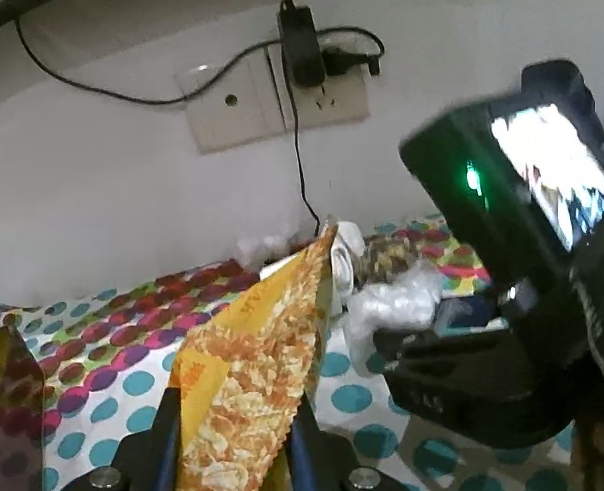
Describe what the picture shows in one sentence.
A gripper holds a yellow and orange packet over a colorful cloth, with a black device with a lit screen on the right and wall sockets behind.
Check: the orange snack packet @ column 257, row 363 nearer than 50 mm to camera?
no
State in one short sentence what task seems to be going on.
A gripper is holding a packet above a cloth-covered surface.
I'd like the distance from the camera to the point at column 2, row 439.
about 166 mm
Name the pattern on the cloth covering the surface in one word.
Dots
